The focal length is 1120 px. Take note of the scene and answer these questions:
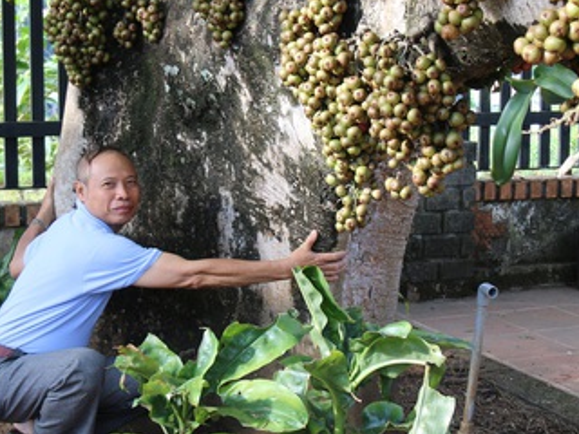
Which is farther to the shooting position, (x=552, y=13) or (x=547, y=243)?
(x=547, y=243)

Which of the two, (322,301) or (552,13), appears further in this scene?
(322,301)

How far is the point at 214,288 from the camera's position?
415 cm

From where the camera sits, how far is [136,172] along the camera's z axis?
417 cm

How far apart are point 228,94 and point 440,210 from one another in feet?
12.0

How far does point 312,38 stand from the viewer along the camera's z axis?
3152mm

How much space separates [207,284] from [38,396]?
669 mm

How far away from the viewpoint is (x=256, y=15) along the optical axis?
3.56m

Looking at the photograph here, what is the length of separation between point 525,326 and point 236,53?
3646mm

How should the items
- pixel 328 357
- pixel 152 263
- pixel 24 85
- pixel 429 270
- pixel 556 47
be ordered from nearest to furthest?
pixel 556 47 → pixel 328 357 → pixel 152 263 → pixel 429 270 → pixel 24 85

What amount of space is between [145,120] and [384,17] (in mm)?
1422

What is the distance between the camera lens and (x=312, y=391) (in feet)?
10.6

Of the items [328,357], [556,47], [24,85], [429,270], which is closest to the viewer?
[556,47]

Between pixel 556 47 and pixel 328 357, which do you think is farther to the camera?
pixel 328 357

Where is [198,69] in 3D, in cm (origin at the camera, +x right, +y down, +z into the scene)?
(-32, -51, 388)

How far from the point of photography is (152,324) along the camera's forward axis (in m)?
4.44

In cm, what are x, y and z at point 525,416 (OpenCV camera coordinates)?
(90, 77, 442)

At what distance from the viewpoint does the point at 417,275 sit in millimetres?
7261

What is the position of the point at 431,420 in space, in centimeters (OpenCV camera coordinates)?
(38, 54, 306)

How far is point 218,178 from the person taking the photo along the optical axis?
394 cm

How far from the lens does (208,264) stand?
3.62 m

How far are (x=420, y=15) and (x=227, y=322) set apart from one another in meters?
1.59

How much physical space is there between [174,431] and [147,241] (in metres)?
1.29
